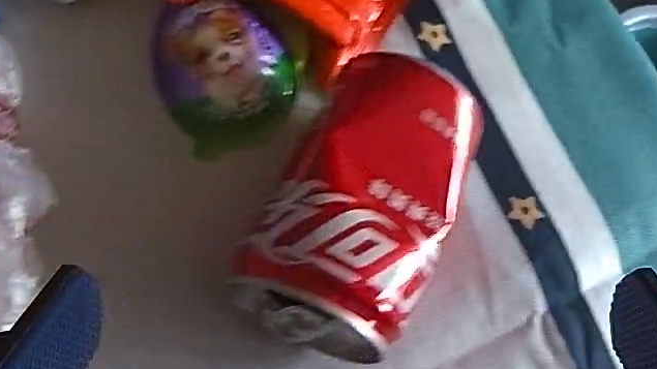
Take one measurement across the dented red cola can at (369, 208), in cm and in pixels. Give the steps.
Real span ≈ 5.4 cm
Edges: (289, 167), (442, 245)
Span in pixels = sqrt((442 - 289)^2 + (245 - 167)^2) = 172 px
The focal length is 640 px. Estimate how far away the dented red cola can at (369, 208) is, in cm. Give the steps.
Distance from the camera = focal length * real span / span in pixels = 640 * 5.4 / 172 = 20.1 cm
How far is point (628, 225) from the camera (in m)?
0.269
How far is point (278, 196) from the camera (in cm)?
19.2
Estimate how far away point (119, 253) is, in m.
0.207
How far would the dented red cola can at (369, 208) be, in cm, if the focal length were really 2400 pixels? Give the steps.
Distance from the camera = focal length * real span / span in pixels = 2400 * 5.4 / 172 = 75.3 cm
